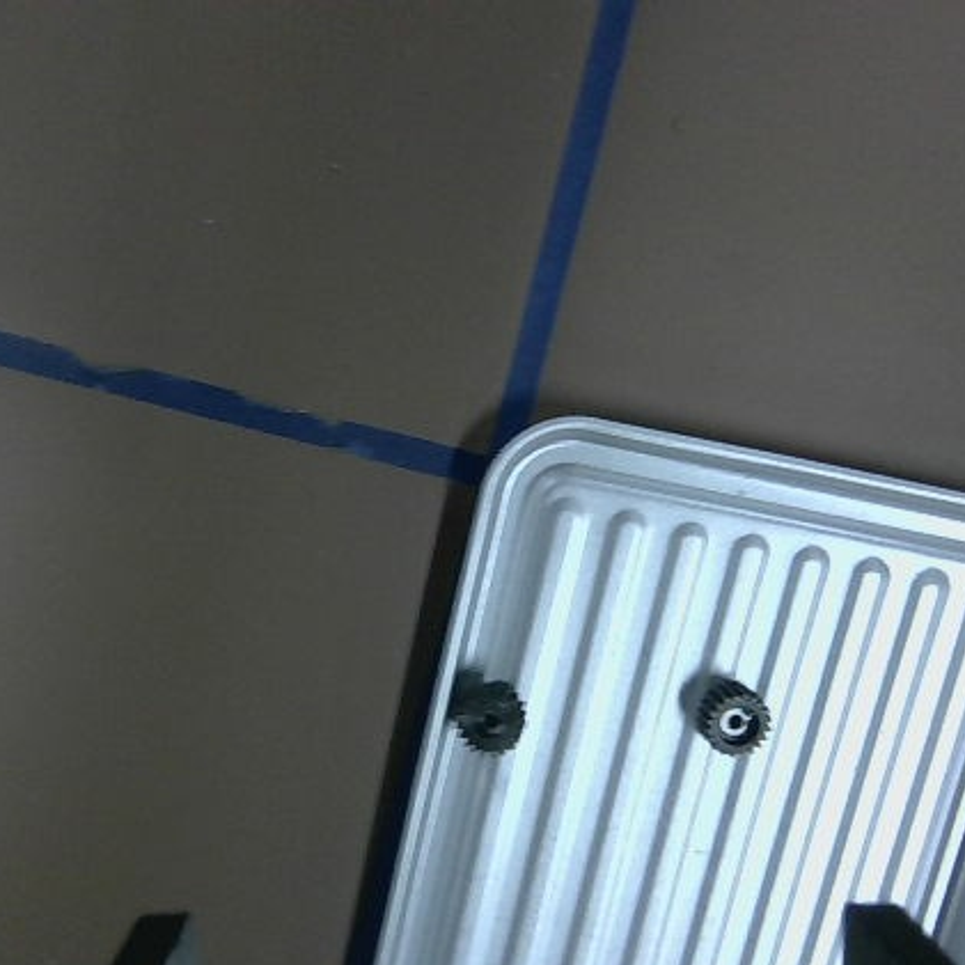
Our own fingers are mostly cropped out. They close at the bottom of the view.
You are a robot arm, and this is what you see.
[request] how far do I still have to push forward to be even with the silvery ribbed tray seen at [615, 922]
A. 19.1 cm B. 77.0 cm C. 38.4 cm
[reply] A
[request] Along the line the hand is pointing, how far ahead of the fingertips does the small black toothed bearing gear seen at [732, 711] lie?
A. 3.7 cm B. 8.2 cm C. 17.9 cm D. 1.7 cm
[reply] C
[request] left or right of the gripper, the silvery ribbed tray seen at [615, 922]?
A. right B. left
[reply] A
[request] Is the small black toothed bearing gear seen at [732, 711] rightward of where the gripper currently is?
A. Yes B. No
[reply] A
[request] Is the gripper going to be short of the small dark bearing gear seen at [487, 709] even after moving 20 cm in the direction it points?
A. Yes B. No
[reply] B
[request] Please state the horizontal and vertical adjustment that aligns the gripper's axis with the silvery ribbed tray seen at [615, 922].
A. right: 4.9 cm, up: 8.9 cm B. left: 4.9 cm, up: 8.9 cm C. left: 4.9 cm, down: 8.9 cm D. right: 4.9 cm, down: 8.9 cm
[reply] D
